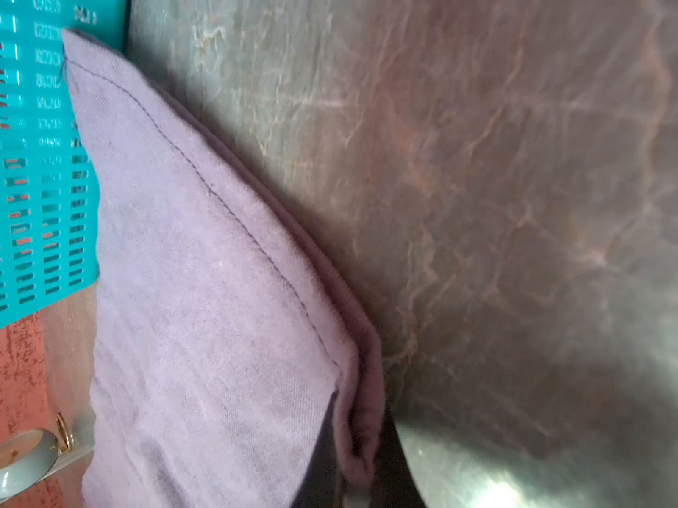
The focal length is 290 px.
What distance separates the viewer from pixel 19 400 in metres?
0.616

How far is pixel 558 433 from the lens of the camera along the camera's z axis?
0.066 meters

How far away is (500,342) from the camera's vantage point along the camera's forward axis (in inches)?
2.77

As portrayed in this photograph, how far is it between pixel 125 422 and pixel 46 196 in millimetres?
192

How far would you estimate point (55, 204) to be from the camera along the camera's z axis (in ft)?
0.586

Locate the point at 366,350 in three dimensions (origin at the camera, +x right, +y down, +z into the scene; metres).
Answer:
(0.009, 0.029, 0.092)

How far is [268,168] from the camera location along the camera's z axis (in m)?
0.108

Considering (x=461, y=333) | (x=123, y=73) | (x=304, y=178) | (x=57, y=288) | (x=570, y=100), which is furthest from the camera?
(x=57, y=288)

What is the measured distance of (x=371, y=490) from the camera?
6.5 centimetres

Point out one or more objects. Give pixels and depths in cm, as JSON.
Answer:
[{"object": "trousers", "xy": [213, 308], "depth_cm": 12.4}]

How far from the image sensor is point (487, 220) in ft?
0.221

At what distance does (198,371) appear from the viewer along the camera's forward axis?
14.4 centimetres

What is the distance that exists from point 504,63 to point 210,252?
114 mm

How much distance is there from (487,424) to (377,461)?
0.032 metres

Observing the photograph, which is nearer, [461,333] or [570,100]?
[570,100]

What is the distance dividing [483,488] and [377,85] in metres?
0.109

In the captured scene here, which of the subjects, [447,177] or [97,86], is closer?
[447,177]

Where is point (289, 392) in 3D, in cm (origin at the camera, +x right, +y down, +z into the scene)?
(-1.9, 5.0, 11.3)
